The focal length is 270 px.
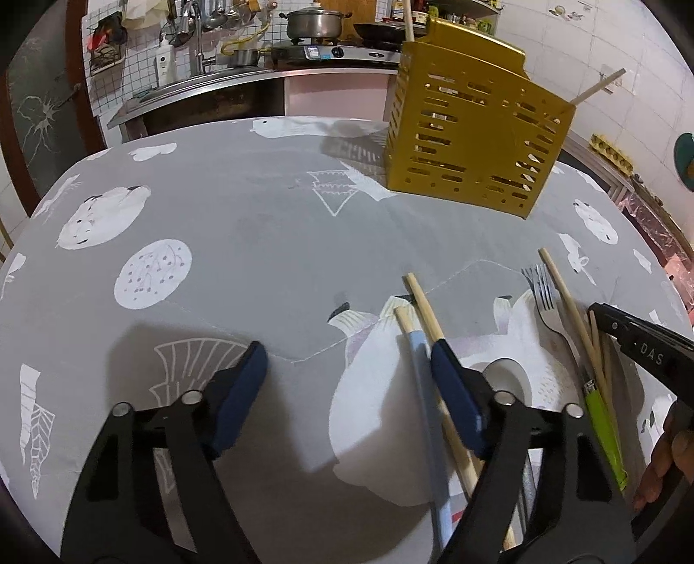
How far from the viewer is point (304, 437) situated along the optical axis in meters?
0.097

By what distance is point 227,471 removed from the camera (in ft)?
0.267

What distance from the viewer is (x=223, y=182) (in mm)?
206

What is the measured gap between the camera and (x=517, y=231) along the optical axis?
0.671ft

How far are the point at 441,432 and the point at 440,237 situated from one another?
13.1 centimetres

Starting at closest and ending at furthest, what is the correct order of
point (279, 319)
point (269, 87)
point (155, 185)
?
point (279, 319) < point (155, 185) < point (269, 87)

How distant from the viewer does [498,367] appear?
121 millimetres

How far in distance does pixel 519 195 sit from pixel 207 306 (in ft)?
0.881

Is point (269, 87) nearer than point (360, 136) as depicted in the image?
No

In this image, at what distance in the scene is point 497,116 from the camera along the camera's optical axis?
15.7 cm

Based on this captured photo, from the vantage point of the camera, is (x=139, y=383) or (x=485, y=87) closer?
(x=139, y=383)

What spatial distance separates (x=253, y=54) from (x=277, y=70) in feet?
1.389

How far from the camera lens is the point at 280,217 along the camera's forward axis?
181 mm

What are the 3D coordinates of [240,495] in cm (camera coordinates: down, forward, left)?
(8.9, 7.5, 4.3)

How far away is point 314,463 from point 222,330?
0.078 m

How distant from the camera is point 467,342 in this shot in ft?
0.435

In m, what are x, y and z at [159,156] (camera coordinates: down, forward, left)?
(-0.144, 0.241, 0.226)

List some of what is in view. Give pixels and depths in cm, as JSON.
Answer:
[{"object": "pale-blue-handled chopstick", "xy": [423, 391], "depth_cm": 11.4}]
